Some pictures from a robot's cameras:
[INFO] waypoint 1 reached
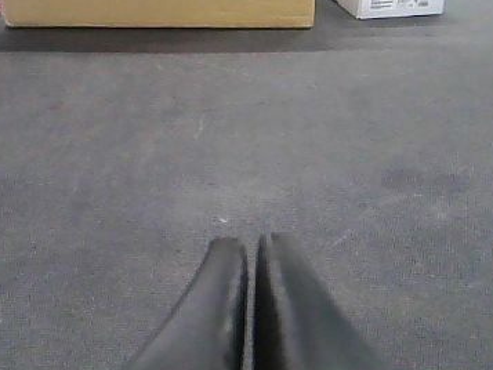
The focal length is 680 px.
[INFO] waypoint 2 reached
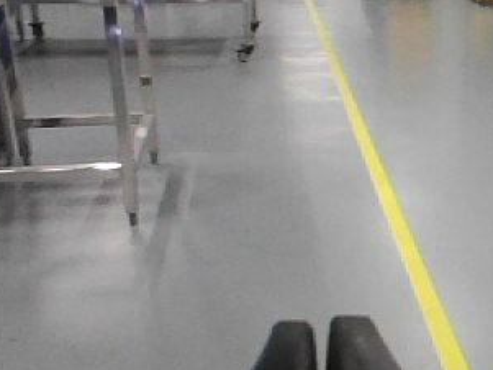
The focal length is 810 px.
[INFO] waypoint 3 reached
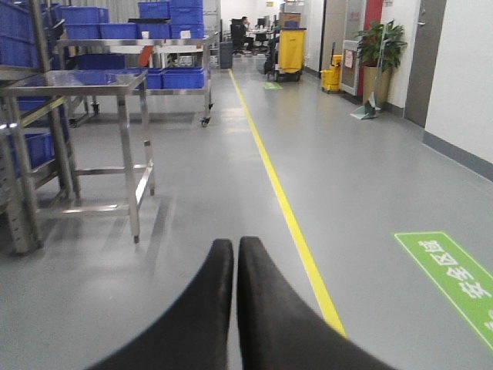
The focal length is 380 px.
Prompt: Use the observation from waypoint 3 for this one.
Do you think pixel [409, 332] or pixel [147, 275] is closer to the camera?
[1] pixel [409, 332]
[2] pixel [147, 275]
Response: 1

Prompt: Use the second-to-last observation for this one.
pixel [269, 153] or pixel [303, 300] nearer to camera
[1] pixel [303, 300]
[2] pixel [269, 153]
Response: 1

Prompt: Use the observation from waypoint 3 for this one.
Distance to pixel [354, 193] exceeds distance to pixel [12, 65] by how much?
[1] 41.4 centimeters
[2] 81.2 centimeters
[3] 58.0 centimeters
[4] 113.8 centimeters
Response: 3

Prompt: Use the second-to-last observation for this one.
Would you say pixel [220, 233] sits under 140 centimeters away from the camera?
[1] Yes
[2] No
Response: 2

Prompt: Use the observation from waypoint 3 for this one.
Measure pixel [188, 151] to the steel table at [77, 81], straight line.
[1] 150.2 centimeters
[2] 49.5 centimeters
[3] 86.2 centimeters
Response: 1

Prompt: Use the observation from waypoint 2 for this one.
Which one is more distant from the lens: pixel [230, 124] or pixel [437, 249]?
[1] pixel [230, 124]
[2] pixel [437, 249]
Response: 1

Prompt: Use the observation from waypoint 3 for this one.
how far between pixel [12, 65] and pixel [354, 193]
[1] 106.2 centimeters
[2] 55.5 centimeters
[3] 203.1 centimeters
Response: 3

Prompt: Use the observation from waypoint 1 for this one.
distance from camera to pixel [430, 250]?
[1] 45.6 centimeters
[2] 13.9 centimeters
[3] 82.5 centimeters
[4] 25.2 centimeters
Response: 1

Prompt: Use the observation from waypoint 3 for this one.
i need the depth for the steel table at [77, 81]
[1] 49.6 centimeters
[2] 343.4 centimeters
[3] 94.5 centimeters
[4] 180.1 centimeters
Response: 4

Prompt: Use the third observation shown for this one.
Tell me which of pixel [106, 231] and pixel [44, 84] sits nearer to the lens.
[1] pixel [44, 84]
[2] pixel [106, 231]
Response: 1

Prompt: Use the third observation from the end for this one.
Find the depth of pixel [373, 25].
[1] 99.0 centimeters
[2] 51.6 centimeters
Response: 1

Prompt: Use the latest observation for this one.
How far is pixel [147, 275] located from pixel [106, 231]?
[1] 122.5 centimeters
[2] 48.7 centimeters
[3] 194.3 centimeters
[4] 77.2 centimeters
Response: 2

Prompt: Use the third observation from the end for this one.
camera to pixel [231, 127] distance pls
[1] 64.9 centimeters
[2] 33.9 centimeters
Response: 1

